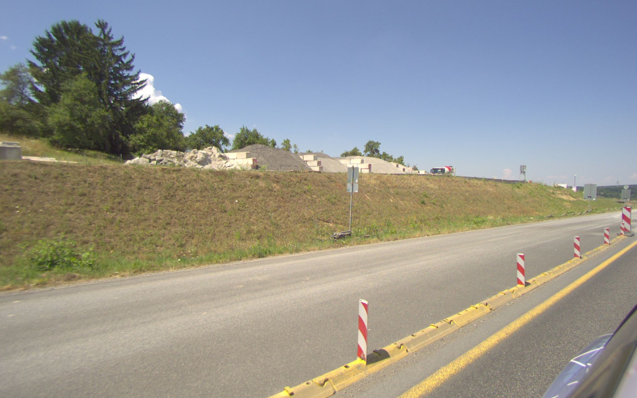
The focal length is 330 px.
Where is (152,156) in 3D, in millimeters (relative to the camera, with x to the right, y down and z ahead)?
(-15490, -3804, 30910)

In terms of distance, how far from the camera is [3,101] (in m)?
39.8

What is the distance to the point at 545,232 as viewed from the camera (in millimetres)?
14713

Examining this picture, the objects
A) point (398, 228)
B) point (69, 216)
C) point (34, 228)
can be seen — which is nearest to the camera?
point (34, 228)

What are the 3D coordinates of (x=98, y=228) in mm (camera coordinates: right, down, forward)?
(-6336, 822, 9495)

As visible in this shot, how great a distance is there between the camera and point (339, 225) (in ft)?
49.3

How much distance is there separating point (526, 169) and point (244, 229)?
54223 mm

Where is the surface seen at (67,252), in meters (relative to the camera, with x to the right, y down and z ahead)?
(-6.18, 1.28, 8.13)

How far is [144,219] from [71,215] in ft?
6.18

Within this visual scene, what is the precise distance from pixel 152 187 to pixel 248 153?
21832 mm

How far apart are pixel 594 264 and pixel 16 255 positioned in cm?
1312

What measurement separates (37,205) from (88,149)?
185 ft

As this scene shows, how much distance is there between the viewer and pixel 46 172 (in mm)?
10451

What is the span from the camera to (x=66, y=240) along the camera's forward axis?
7883 mm

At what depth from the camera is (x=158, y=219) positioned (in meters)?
10.8

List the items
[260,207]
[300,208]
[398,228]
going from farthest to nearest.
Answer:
[398,228] → [300,208] → [260,207]

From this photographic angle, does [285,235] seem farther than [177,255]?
Yes

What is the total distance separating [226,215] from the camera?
1233 centimetres

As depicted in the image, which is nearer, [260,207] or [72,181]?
[72,181]

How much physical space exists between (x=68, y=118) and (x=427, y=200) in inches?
1861

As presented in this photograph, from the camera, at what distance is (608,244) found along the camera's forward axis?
10.2m

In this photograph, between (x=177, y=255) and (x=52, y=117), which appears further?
(x=52, y=117)

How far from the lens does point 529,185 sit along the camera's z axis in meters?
44.6
